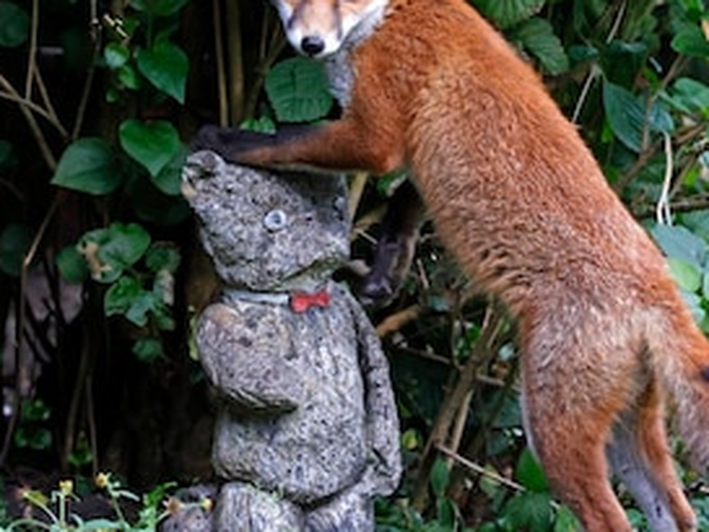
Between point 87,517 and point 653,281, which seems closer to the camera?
point 653,281

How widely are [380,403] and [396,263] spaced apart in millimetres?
787

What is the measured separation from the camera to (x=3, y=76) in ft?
41.0

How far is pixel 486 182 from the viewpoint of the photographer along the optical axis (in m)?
10.5

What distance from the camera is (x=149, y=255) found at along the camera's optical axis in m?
11.8

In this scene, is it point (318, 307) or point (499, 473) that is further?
point (499, 473)

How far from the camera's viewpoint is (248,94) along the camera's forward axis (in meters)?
12.3

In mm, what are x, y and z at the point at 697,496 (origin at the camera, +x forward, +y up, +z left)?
(12182, -728, -1080)

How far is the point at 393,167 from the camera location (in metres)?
10.7

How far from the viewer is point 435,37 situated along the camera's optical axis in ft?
35.6

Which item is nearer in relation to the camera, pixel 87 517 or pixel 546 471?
pixel 546 471

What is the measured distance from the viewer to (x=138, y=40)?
38.6 feet

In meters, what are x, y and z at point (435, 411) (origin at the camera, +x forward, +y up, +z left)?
(13.03, -0.49, -0.27)

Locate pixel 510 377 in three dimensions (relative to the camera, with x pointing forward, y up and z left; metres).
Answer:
(12.58, -0.36, -0.51)

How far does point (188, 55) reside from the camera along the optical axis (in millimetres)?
12442

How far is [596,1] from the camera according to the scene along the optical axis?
499 inches

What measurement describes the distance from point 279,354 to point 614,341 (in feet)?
2.90

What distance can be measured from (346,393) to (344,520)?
344 mm

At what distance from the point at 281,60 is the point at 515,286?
154cm

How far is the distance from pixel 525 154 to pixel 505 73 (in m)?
0.38

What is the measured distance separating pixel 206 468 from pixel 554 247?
2765 mm
